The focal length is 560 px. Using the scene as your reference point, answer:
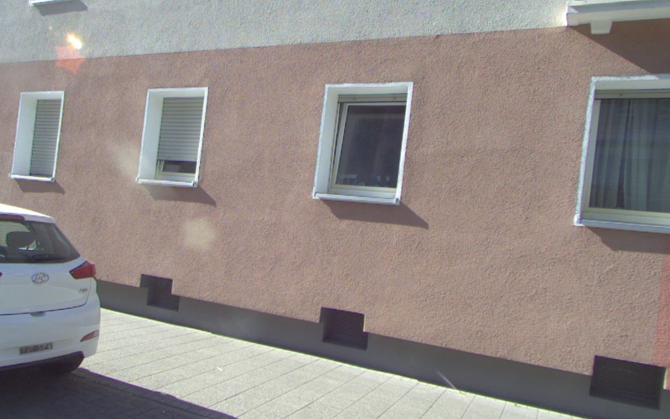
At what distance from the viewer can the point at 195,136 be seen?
8.03m

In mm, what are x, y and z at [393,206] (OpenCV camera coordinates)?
(646, -25, 6537)

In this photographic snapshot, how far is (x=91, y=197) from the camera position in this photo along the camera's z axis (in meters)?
8.30

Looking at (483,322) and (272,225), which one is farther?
(272,225)

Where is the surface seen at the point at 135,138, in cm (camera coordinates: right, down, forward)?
(-295, -102, 803)

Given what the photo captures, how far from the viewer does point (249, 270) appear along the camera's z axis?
713 centimetres

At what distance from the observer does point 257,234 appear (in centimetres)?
714

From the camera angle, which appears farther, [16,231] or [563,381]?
[563,381]

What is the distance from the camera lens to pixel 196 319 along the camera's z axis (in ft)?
24.9

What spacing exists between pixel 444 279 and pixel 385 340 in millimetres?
1027

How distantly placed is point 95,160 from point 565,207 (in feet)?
21.2

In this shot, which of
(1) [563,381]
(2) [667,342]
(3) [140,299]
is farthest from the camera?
(3) [140,299]

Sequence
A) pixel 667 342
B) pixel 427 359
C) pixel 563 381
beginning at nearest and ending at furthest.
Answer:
pixel 667 342 → pixel 563 381 → pixel 427 359

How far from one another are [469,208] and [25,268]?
4407 millimetres

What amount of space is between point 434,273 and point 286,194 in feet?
6.66

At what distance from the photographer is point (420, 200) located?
6.42 m

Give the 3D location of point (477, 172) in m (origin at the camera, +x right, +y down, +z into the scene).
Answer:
(1.49, -0.37, 6.24)

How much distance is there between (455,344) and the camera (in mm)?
6126

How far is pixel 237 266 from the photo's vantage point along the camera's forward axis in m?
7.20

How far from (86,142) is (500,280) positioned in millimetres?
6280

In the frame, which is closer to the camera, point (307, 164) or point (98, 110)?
point (307, 164)

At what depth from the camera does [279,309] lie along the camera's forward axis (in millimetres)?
6917

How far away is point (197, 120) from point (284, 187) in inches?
76.6
